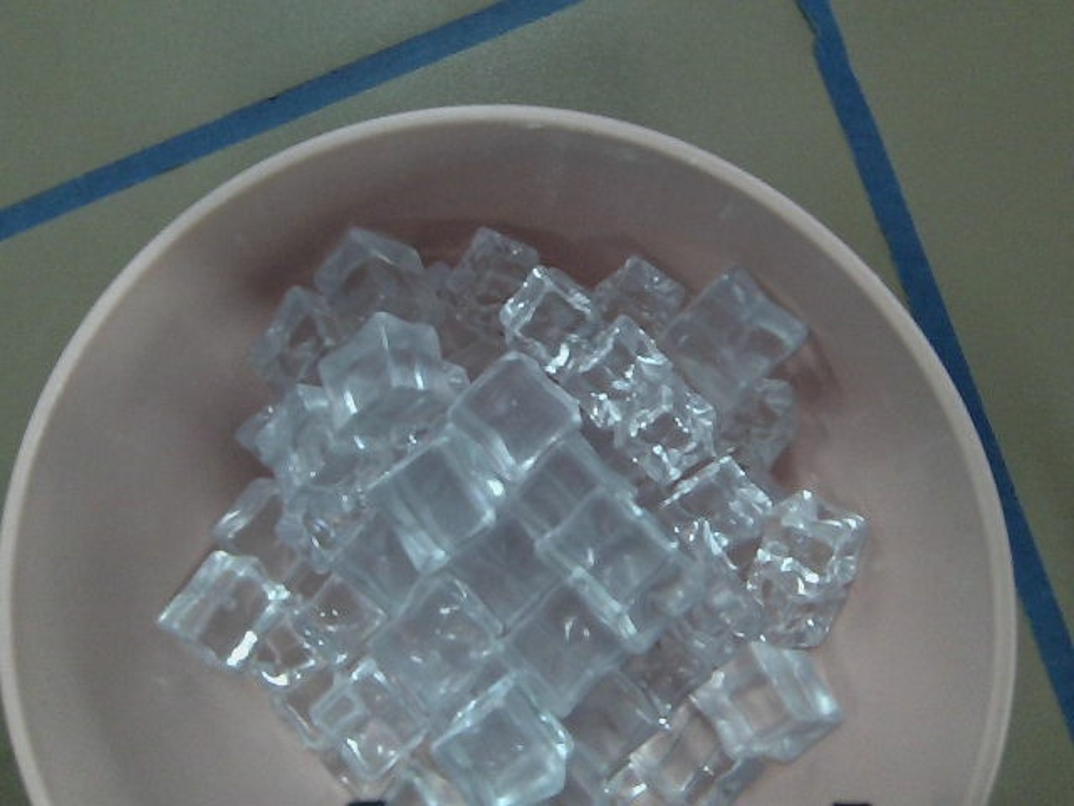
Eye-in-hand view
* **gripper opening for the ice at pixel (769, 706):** 1 inch
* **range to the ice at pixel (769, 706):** 8 inches
